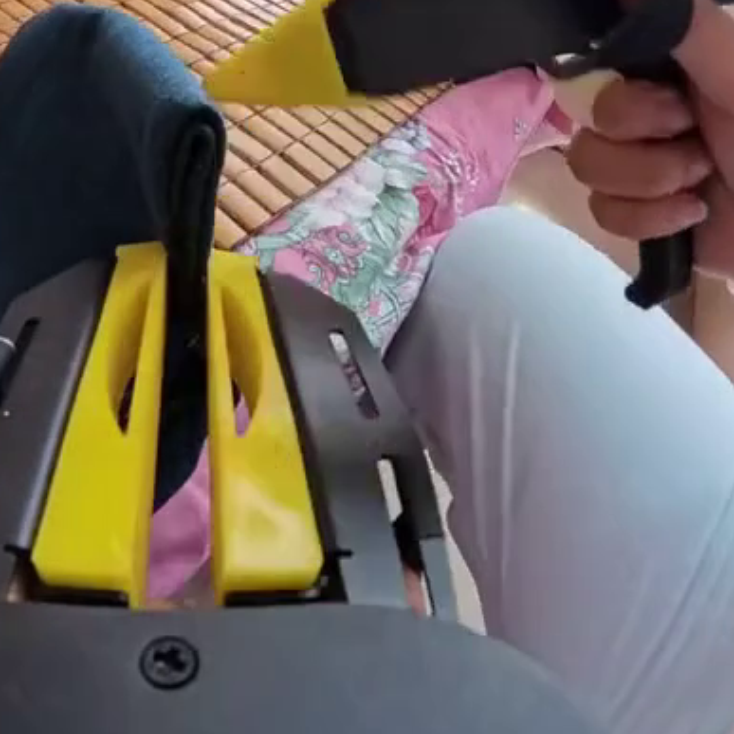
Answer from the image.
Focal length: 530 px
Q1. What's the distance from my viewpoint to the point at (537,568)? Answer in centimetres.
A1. 27.2 cm

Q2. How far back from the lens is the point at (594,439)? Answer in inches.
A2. 10.9 in

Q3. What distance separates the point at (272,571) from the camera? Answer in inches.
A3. 2.7 in

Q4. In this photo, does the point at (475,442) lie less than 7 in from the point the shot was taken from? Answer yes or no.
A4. no

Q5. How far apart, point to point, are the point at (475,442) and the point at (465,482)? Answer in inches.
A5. 1.0 in

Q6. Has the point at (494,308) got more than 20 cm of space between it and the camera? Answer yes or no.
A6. yes

